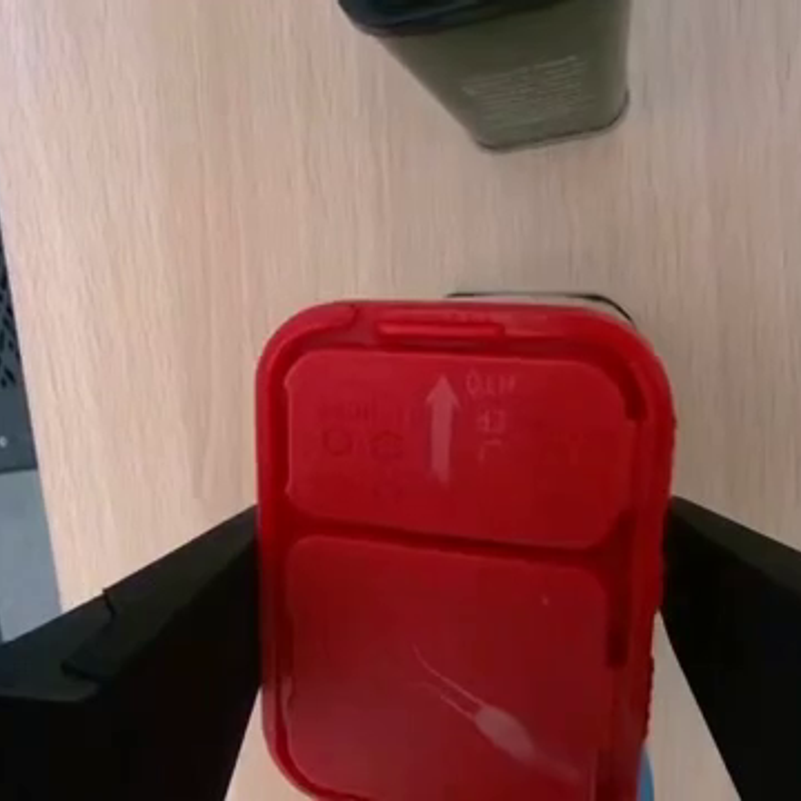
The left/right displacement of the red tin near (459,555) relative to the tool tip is 0.5 cm to the left.
